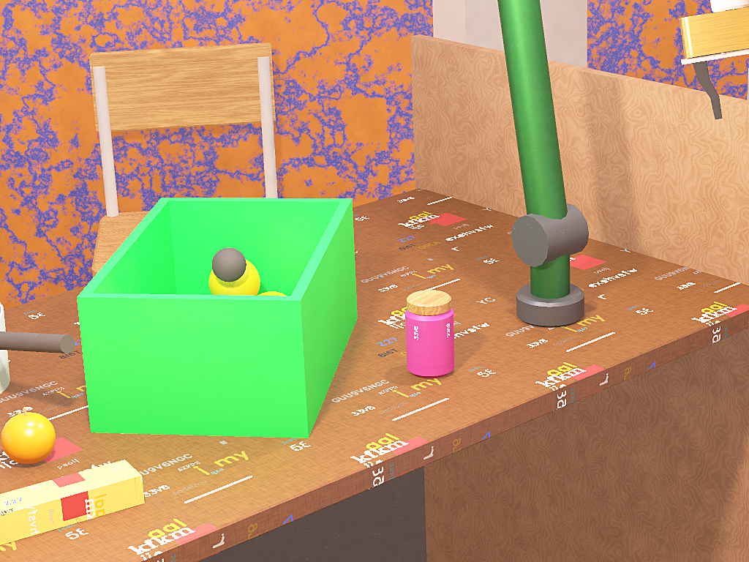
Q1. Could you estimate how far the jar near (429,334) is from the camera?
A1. 6.9 feet

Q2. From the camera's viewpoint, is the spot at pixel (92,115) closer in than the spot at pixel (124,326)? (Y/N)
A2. N

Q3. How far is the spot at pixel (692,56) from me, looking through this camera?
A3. 6.4 feet

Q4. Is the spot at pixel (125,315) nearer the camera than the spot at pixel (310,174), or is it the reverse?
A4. the spot at pixel (125,315)

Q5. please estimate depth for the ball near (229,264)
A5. 7.1 feet

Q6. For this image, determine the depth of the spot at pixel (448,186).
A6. 9.3 feet

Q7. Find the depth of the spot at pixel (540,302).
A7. 7.5 feet

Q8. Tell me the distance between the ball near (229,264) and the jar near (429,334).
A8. 0.9 feet

